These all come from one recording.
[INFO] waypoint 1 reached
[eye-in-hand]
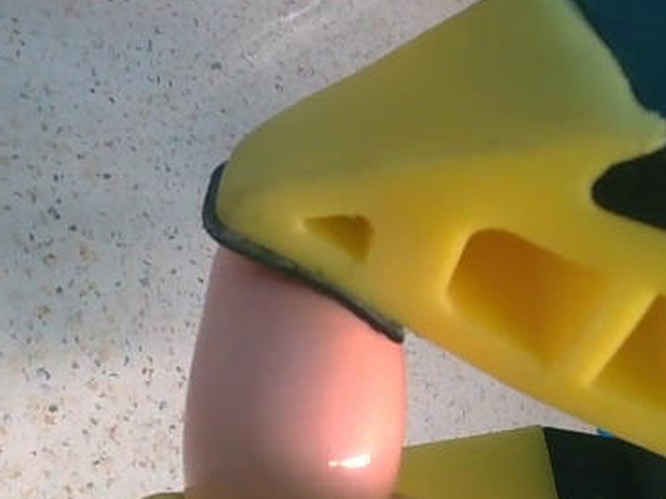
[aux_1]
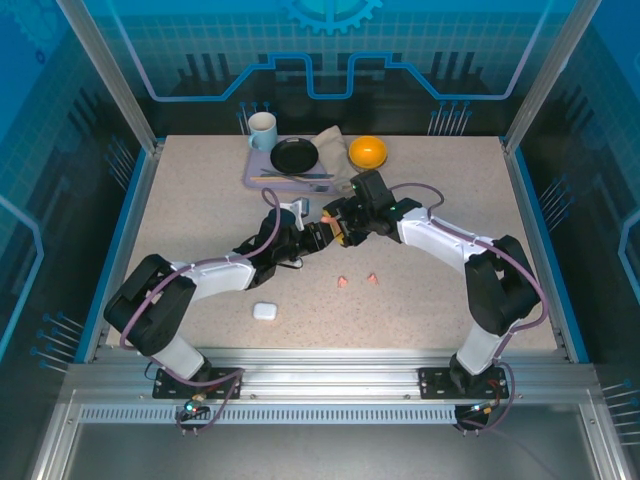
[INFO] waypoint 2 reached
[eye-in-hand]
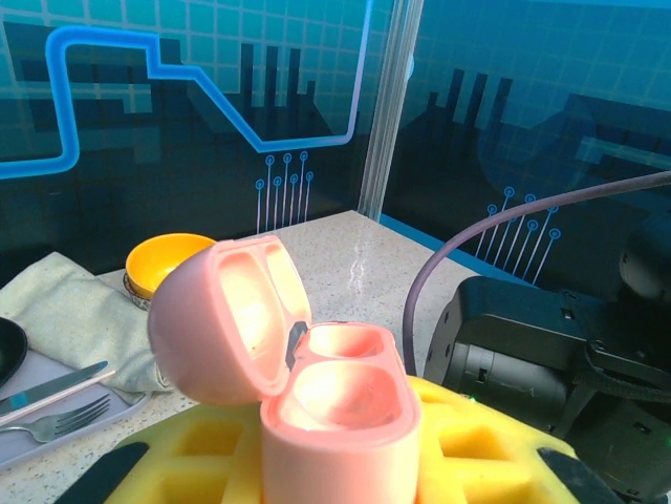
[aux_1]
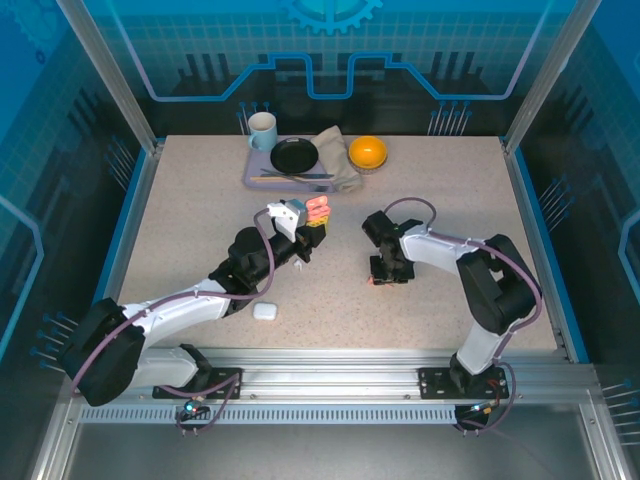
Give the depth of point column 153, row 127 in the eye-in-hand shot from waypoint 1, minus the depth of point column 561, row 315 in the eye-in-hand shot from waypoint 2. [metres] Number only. 0.087
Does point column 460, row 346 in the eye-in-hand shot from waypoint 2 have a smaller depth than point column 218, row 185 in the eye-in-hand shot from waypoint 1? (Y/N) N
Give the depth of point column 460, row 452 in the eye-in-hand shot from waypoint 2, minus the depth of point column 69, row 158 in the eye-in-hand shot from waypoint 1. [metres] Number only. -0.164
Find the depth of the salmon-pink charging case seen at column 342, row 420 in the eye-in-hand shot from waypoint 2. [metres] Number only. 0.061
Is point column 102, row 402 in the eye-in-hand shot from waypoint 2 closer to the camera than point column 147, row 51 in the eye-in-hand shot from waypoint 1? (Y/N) N
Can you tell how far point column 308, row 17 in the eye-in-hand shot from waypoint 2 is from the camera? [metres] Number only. 0.613
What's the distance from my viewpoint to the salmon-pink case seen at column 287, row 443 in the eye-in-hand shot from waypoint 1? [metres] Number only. 0.061
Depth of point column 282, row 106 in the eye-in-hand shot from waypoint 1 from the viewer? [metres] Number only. 0.345
